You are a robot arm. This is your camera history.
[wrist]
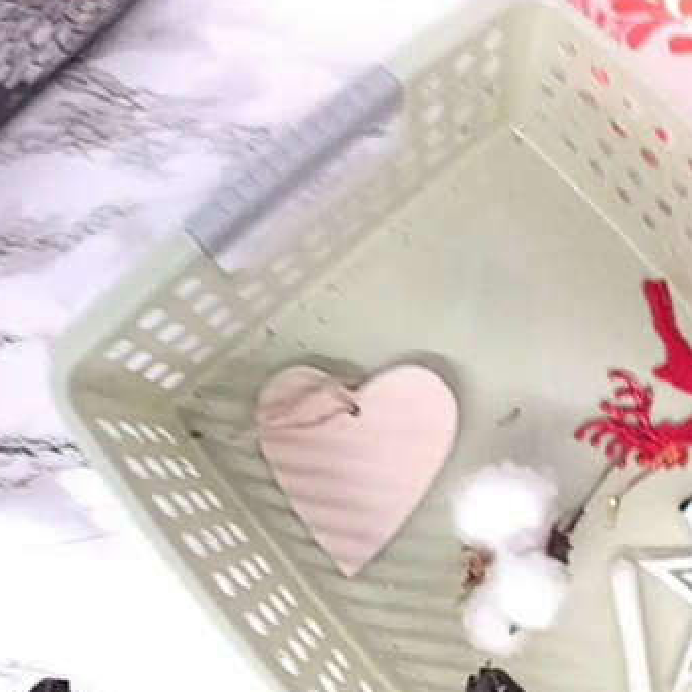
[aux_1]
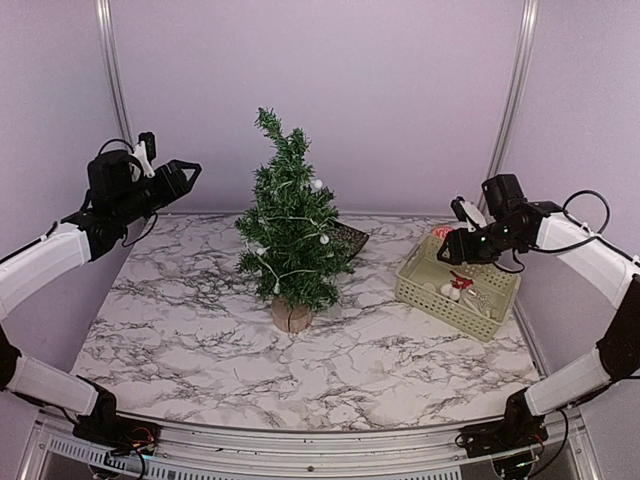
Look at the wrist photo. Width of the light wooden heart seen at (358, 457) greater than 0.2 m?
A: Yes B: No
B
